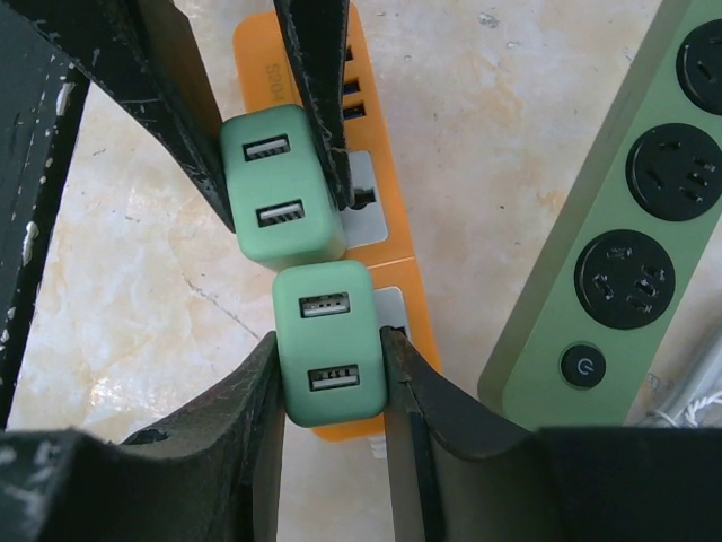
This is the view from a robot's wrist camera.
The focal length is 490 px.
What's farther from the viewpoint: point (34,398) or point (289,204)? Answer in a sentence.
I'd go with point (34,398).
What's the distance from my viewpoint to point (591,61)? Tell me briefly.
0.21 meters.
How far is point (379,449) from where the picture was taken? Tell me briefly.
Looks like 0.20 meters.
